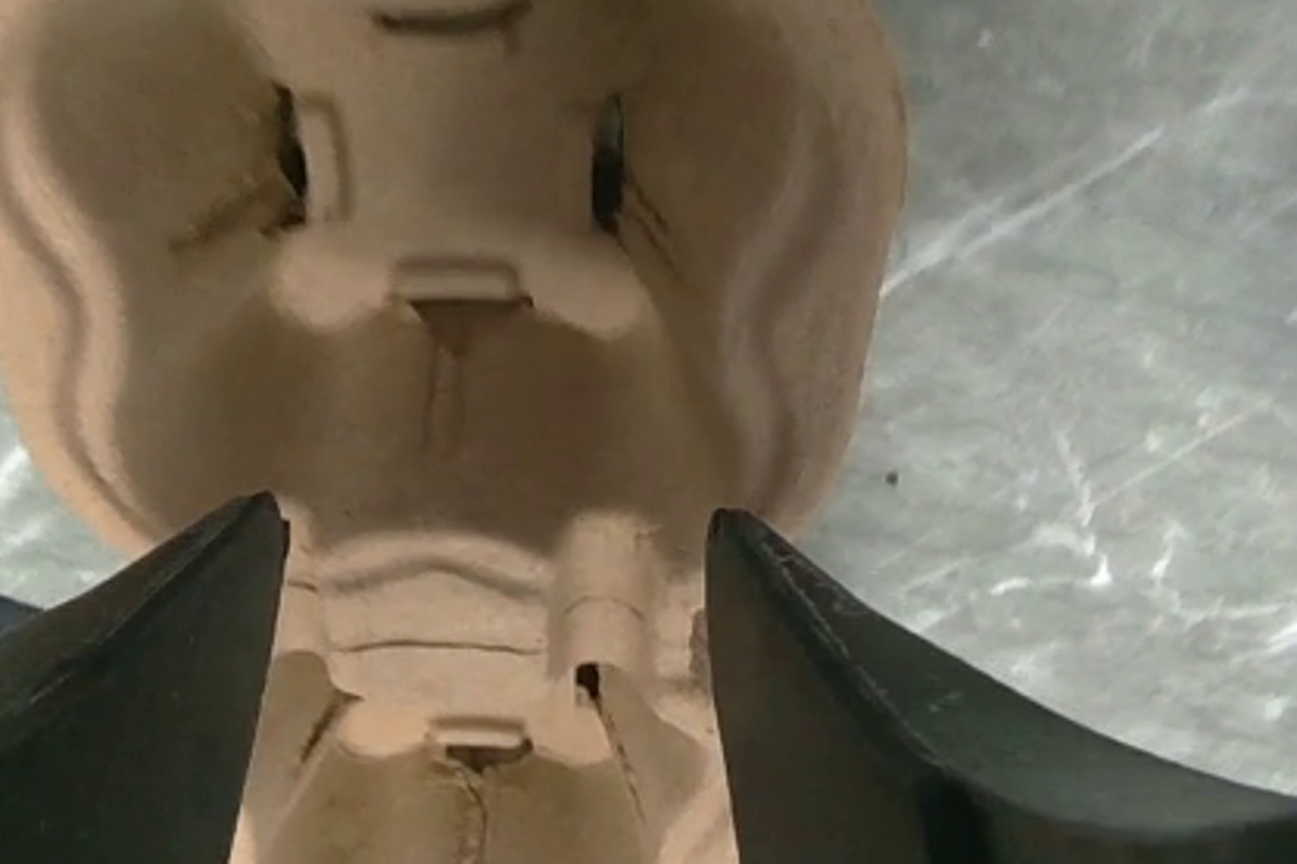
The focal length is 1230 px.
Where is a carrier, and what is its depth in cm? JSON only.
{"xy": [419, 216], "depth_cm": 18.0}
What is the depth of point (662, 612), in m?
0.17
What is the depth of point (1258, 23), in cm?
18.5
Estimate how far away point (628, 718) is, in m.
0.22
